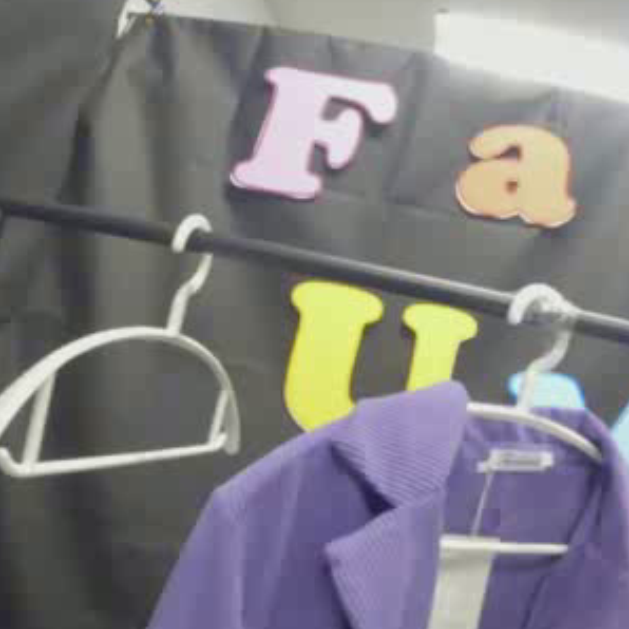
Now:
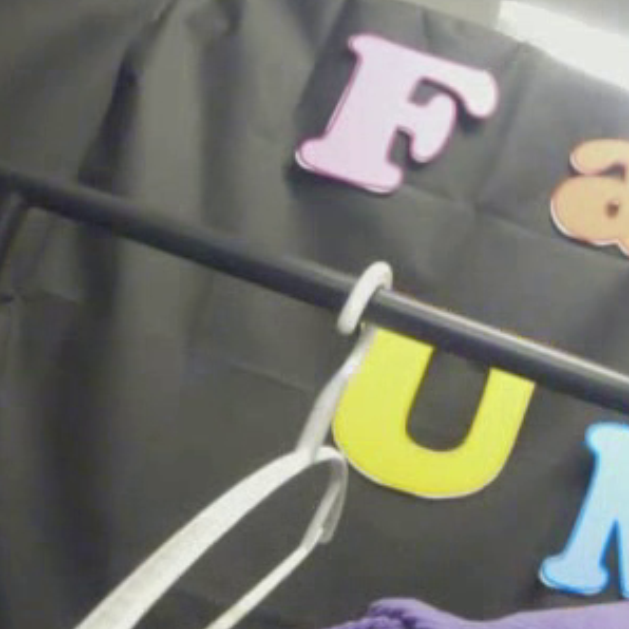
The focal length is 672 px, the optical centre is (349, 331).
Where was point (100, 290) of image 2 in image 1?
[78, 305]
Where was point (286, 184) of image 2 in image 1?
[225, 202]
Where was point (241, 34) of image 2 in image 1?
[175, 79]
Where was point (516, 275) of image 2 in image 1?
[430, 252]
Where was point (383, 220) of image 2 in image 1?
[310, 221]
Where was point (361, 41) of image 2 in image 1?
[276, 71]
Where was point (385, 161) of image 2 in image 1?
[306, 171]
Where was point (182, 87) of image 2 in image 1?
[128, 131]
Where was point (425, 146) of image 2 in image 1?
[338, 154]
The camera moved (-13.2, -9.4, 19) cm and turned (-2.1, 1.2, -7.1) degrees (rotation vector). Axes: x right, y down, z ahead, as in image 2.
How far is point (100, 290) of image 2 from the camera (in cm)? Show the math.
Same point in image 1: (78, 305)
Lens distortion: too large to triangulate
Depth ≈ 99.5 cm
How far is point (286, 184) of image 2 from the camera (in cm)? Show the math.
Same point in image 1: (225, 202)
Lens distortion: too large to triangulate
Depth ≈ 111.0 cm
